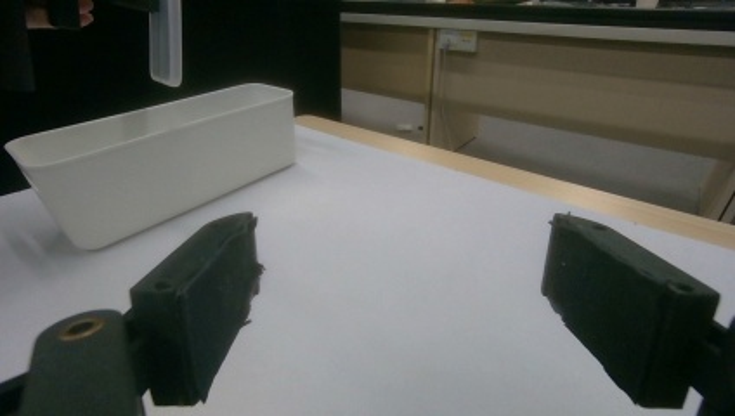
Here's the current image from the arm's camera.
Camera-to-bin at (165,163) range? -> around 0.366 metres
I'd like the distance from the camera to the case at (165,44). -> around 0.341 metres
Roughly how far is the bin at (165,163) from the case at (165,44) in the actual scene? -> around 0.110 metres
i need the depth for pixel (600,18) -> around 1.081 metres
From this vantage point, how far off is pixel (328,214)? -> around 0.402 metres
